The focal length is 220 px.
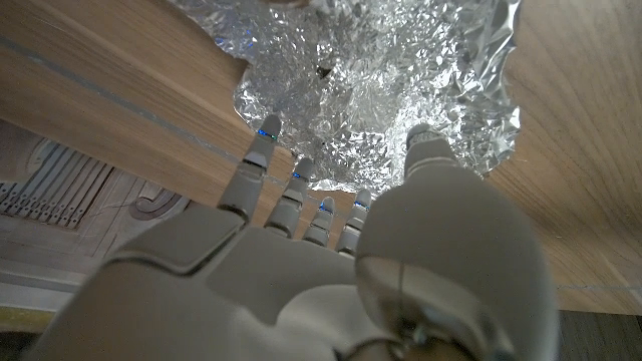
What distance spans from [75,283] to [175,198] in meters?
0.200

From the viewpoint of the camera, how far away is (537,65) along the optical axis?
14.3 centimetres

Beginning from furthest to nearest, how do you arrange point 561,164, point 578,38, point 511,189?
1. point 511,189
2. point 561,164
3. point 578,38

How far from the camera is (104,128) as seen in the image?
331 millimetres

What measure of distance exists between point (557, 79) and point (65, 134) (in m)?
0.630

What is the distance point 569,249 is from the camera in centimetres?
32.4

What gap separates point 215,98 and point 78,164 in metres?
0.419

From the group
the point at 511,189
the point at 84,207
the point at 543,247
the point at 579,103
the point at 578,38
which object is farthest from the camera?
the point at 84,207

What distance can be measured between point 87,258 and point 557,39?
659 mm

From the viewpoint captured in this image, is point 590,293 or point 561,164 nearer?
point 561,164

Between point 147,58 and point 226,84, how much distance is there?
2.87 inches

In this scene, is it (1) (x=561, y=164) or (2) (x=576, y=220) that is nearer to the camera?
(1) (x=561, y=164)

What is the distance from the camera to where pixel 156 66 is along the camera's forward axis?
21.2 cm

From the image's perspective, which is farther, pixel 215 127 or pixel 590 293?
pixel 590 293

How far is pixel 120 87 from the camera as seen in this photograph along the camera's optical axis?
24.7 centimetres

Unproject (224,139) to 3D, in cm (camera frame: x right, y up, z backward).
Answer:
(-12.9, 5.7, -28.6)

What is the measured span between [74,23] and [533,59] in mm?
355

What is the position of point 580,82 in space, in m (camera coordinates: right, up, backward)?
(0.167, 0.064, -0.146)

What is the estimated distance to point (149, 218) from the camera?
0.468m

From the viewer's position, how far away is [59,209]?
0.403 meters

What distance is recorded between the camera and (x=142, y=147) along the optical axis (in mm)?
353

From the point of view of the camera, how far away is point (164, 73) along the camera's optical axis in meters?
0.218

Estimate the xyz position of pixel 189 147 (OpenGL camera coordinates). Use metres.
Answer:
(-0.196, 0.054, -0.322)
